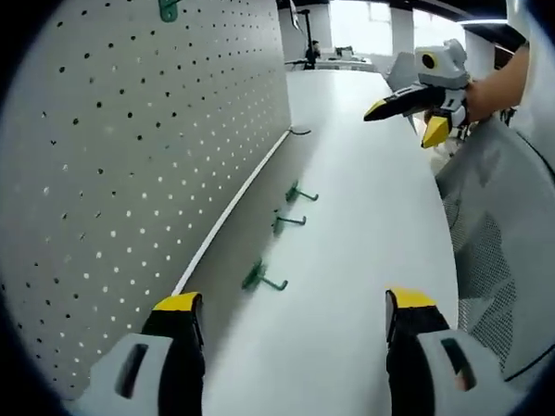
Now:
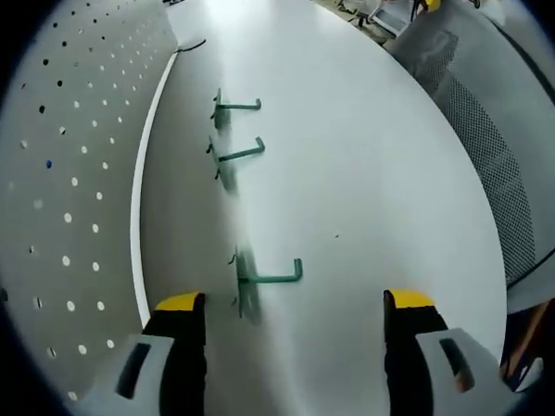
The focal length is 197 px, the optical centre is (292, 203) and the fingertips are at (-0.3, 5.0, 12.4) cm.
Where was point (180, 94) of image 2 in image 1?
[276, 169]
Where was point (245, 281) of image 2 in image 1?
[255, 275]
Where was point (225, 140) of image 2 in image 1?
[287, 210]
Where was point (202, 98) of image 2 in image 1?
[287, 178]
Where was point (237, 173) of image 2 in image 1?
[284, 229]
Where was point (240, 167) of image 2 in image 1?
[287, 227]
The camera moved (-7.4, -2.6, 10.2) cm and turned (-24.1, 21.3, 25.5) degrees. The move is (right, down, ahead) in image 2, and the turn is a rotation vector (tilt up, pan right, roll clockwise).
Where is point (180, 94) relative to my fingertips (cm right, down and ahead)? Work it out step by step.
Same point in image 1: (276, 169)
Lens distortion: too large to triangulate
Depth by eye ≈ 18.6 cm
Right of the camera ≈ -13.9 cm
Down from the camera ≈ -13.5 cm
Offset = (right, down, depth) - fingertips = (-13.9, -13.5, 18.6) - (-0.3, 5.0, 12.4) = (-13.6, -18.5, 6.2) cm
Is that point where the fingertips would close? no
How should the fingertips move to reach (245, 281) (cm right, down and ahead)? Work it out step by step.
Same point in image 1: (255, 275)
Lens distortion: small
Corrected for the turn = (255, 275) rotated by (24.1, -21.3, -25.5) degrees = (197, 220)
Shift in y = 220 - 281 = -61 px
Pixels from centre = 220 - 203 = 17 px
Depth = (focal length · move down - pixels from centre · move ahead) / shift = (197 · (-2.6) - 17 · 10.2) / (-61) = (-512.2 - 173.4) / (-61) = -685.6 / (-61) = 11.2 cm
Right of the camera ≈ -2.9 cm
Down from the camera ≈ 4.8 cm
Offset = (right, down, depth) - fingertips = (-2.9, 4.8, 11.2) - (-0.3, 5.0, 12.4) = (-2.6, -0.2, -1.2) cm
Is that point where the fingertips would close? maybe
